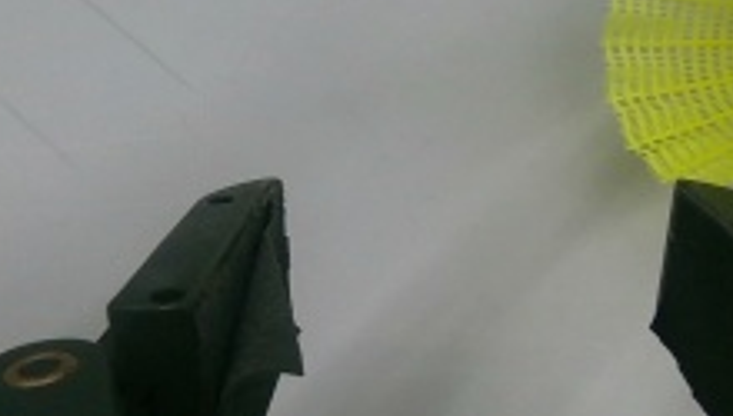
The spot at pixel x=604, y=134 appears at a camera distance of 7.2 inches.
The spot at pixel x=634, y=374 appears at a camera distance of 6.2 inches.
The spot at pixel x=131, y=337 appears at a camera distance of 3.0 inches.
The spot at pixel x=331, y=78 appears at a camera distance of 7.2 inches.
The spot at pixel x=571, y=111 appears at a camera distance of 7.3 inches.
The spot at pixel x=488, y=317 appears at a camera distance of 6.3 inches.
